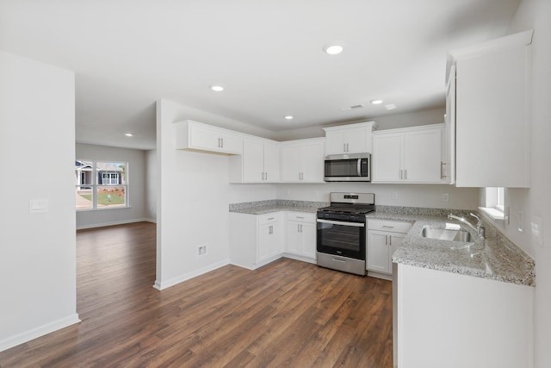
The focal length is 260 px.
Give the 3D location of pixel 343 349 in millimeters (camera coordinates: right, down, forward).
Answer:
(562, 1374, 2121)

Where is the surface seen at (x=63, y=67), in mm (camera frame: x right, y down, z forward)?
(-1999, -1095, 2404)

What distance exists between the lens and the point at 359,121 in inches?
176

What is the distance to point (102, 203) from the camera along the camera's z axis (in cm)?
784

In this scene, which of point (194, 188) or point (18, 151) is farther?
point (194, 188)

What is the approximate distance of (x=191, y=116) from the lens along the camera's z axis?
371cm

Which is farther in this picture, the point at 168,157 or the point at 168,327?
the point at 168,157

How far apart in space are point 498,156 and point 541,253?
528 mm

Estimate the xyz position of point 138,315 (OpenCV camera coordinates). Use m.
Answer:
(-1.43, 1.37, 2.66)

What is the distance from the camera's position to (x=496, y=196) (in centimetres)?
282

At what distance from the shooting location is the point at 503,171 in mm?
1417

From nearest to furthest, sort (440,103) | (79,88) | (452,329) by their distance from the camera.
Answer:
(452,329), (79,88), (440,103)

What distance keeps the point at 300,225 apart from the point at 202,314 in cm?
218

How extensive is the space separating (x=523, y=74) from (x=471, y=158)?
0.48m

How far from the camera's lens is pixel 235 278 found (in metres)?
3.63

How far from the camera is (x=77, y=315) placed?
8.32 ft

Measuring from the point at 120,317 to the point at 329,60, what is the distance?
323cm

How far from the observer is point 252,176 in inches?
169

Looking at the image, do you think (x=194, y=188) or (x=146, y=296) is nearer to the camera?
(x=146, y=296)

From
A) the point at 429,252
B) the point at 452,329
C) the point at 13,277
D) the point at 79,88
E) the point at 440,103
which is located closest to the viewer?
the point at 452,329

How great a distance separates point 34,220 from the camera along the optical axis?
2270mm

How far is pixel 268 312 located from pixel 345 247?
1.63 meters

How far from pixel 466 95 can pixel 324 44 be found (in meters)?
1.05
